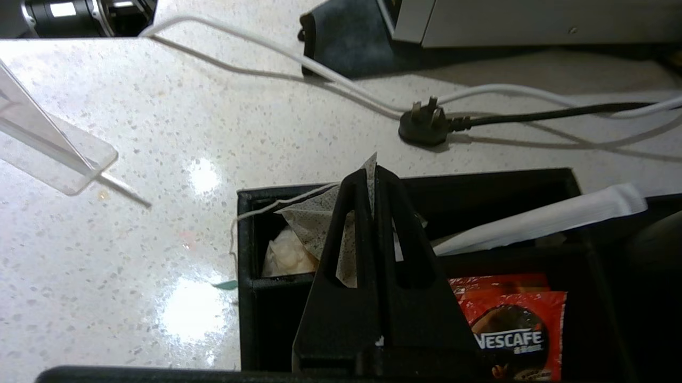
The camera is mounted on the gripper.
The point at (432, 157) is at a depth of 27.8 cm.
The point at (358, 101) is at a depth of 30.0 cm.
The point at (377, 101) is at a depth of 29.7 cm.
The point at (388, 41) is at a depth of 31.4 cm.
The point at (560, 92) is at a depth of 33.1 cm.
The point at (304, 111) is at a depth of 28.8 cm.
